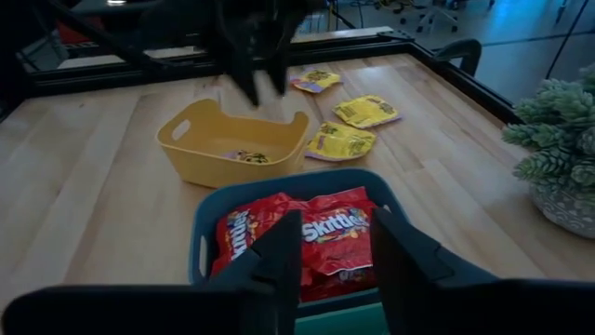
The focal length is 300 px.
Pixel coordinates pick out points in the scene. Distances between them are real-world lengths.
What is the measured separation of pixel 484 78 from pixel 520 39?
1.149m

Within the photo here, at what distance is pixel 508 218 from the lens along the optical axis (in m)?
0.292

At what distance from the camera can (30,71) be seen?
1.755ft

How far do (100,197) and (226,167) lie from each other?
0.157 m

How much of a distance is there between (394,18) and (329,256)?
424.7 centimetres

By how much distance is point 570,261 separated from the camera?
0.255 meters

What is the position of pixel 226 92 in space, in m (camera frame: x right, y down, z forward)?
(-0.125, -0.131, 0.514)

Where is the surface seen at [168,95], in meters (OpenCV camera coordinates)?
(-0.223, -0.126, 0.514)

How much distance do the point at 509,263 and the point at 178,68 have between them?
0.561 metres

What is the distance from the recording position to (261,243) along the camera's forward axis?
7.7 cm

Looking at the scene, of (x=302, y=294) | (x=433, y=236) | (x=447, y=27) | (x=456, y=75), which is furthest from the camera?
(x=447, y=27)

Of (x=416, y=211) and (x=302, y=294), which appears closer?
(x=302, y=294)

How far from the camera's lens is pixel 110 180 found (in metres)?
0.353

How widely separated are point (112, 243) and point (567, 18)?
5019 mm

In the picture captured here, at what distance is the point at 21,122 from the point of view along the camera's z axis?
45.9cm

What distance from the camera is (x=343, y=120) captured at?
42.8 centimetres

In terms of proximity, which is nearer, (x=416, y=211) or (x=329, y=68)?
(x=416, y=211)

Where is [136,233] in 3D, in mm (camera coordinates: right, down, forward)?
(-159, 62, 293)

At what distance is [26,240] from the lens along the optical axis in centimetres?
29.0

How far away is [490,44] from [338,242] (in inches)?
143.52

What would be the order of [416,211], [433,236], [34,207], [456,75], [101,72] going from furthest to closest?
[101,72]
[456,75]
[34,207]
[416,211]
[433,236]

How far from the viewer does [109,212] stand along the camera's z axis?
0.314 meters

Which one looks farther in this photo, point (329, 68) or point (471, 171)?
point (329, 68)
